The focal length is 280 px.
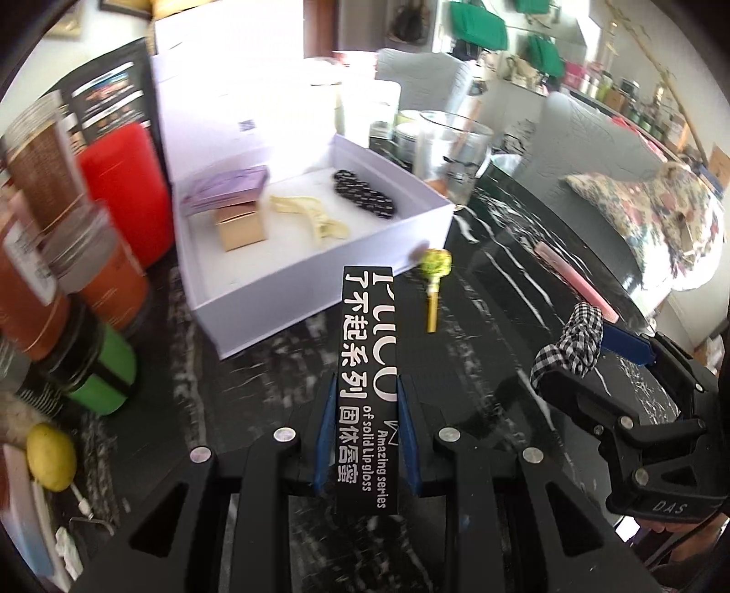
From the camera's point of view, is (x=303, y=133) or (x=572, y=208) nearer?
(x=303, y=133)

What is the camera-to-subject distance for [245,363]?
7.54 inches

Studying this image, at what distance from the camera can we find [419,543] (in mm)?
123

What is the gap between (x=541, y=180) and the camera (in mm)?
492

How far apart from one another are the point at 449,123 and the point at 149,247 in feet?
1.220

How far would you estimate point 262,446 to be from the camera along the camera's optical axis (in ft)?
0.234

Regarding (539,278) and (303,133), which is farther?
(303,133)

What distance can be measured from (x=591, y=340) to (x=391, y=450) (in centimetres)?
12.1

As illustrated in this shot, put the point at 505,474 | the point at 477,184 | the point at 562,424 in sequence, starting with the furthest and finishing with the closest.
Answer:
the point at 477,184 > the point at 562,424 > the point at 505,474

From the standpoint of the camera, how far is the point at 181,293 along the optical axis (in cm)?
22.7

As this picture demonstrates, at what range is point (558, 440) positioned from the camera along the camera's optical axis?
16.0cm

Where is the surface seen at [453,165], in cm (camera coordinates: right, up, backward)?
(9.6, 15.3, -26.0)

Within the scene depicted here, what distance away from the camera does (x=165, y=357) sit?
0.613 ft

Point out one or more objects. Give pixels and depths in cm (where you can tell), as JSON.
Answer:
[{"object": "long black lip-gloss box", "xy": [367, 347], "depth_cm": 12.2}, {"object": "floral cushion", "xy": [648, 215]}, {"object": "lemon", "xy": [50, 449]}, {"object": "red container", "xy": [123, 192]}, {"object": "open white box", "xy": [320, 292], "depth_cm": 20.8}]

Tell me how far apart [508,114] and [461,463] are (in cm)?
254.3

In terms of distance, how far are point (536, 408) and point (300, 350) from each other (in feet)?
0.617

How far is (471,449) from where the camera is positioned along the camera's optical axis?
0.070m

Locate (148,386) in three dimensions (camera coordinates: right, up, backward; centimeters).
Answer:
(-17.3, -6.2, -17.0)
